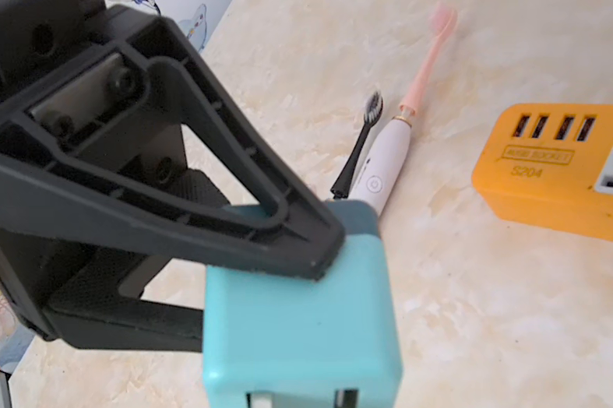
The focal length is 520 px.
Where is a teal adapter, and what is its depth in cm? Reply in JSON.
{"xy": [301, 339], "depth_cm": 10.1}
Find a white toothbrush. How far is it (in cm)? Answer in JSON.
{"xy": [389, 148], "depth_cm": 34.2}
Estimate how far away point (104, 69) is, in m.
0.12
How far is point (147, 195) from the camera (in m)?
0.11
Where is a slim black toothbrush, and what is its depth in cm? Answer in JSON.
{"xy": [374, 102], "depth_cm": 37.1}
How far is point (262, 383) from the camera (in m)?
0.10
